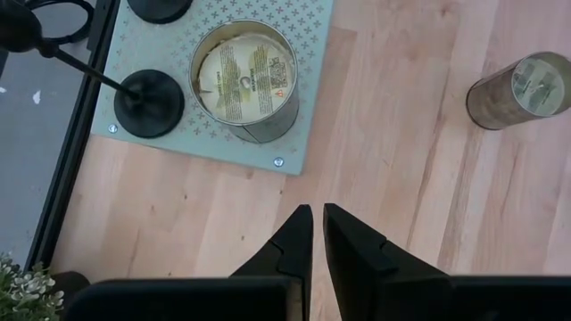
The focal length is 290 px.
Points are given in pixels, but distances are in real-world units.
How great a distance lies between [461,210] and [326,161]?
0.20 metres

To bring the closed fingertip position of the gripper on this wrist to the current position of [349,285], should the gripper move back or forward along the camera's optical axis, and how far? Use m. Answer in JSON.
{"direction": "back", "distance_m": 0.034}

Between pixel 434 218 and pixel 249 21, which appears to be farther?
pixel 434 218

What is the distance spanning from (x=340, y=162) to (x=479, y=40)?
10.92 inches

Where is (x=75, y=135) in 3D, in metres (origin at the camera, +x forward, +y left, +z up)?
(0.420, 0.312, 0.042)

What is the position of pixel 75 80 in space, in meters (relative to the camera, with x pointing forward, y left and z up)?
(0.424, 0.316, 0.123)

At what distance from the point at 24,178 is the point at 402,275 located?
0.55m

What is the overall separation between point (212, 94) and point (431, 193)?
339mm

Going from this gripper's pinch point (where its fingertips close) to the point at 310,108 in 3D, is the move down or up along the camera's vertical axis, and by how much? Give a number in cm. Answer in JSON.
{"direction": "up", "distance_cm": 7.3}

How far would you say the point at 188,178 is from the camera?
0.42 meters

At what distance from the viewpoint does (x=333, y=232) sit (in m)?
0.09

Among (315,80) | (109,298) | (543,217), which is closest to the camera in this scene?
(109,298)

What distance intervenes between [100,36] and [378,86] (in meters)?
0.41

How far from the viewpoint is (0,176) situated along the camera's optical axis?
42.2cm

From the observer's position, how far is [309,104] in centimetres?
28.0

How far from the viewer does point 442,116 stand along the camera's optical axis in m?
0.42

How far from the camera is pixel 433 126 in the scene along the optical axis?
1.363ft

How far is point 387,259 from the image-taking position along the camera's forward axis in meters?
0.06

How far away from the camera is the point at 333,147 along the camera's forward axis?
0.42m

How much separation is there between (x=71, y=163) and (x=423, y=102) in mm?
522

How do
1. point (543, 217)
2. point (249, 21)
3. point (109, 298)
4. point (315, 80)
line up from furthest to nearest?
point (543, 217)
point (315, 80)
point (249, 21)
point (109, 298)

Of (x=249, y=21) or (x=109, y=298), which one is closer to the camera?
(x=109, y=298)

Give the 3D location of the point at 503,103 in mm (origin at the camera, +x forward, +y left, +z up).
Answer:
(348, -263, 73)

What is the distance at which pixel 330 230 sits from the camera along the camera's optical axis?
92mm

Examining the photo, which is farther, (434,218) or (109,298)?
(434,218)

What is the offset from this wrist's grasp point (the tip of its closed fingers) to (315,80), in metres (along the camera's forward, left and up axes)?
(0.172, -0.017, 0.100)

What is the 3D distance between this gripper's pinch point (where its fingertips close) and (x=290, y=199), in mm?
308
